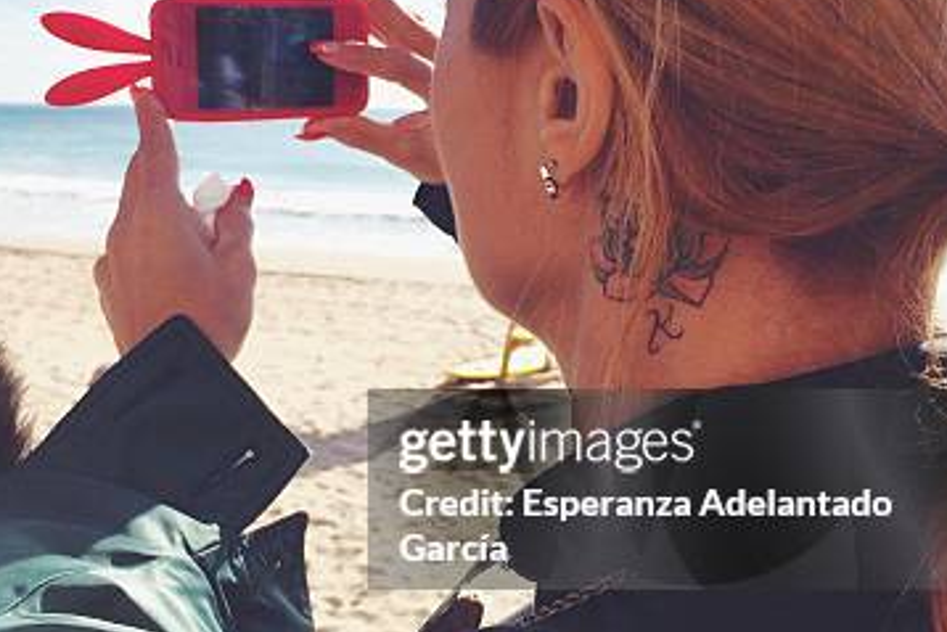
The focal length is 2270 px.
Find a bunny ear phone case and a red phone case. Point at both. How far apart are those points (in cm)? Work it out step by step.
Bunny ear phone case: pixel (223, 56), depth ≈ 128.6 cm
Red phone case: pixel (183, 56), depth ≈ 127.9 cm
Gap across the image ≈ 2.2 cm
Depth gap = 128.6 - 127.9 = 0.7 cm
Distance = √(gap across the image² + depth gap²) = √(2.2² + 0.7²) = 2.3 cm
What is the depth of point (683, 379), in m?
0.89
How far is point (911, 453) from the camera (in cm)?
85.4
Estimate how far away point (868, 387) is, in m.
0.86
